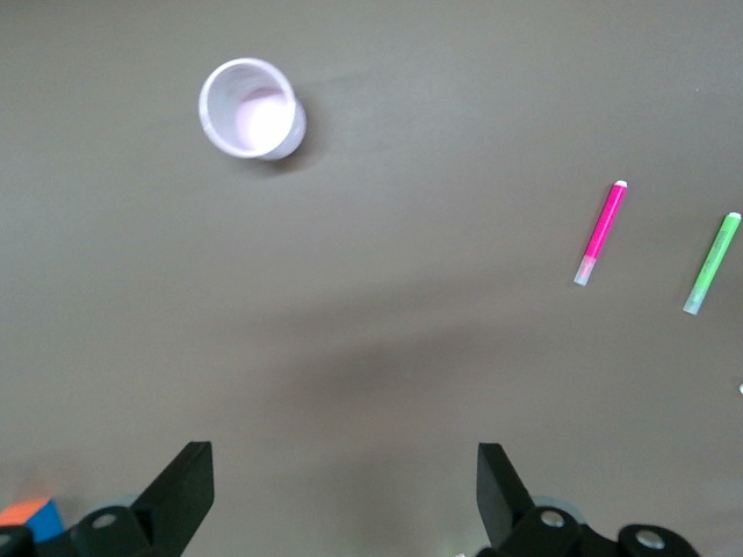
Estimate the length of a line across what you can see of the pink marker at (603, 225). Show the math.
Physical span ≈ 13.0 cm
Edges: (579, 284), (622, 181)
Apparent span = √((622 − 579)² + (284 − 181)²) = 112 px
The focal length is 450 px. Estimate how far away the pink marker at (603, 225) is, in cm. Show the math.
Depth = focal length × physical span / apparent span = 450 × 13.0 / 112 = 52.2 cm
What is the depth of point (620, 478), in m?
0.614
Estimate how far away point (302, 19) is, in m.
0.488
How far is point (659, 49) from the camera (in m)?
0.496
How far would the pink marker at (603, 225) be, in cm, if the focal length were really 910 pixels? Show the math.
Depth = focal length × physical span / apparent span = 910 × 13.0 / 112 = 105.6 cm
